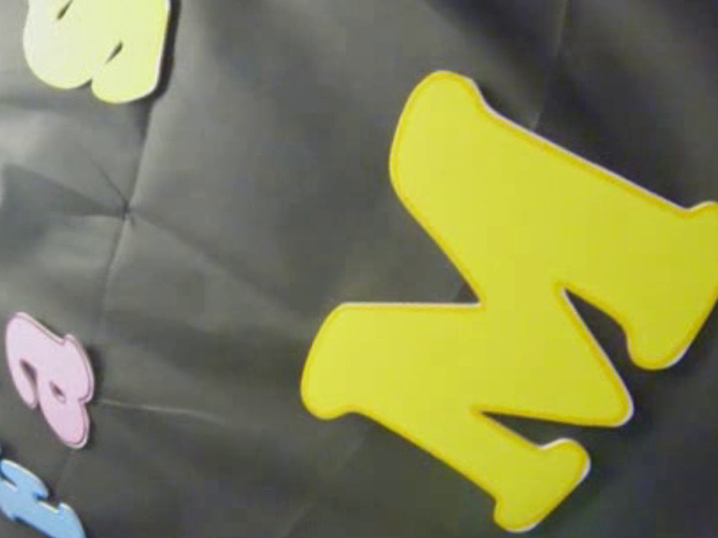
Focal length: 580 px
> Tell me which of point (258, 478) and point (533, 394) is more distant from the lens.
That would be point (258, 478).
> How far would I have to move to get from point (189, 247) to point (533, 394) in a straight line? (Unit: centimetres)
It comes to 38.4 cm.
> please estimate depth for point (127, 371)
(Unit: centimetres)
About 66.4 cm from the camera.
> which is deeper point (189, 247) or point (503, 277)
Point (189, 247) is more distant.
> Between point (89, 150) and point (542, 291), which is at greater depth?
The more distant is point (89, 150).
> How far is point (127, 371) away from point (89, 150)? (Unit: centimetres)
roughly 32.5 cm
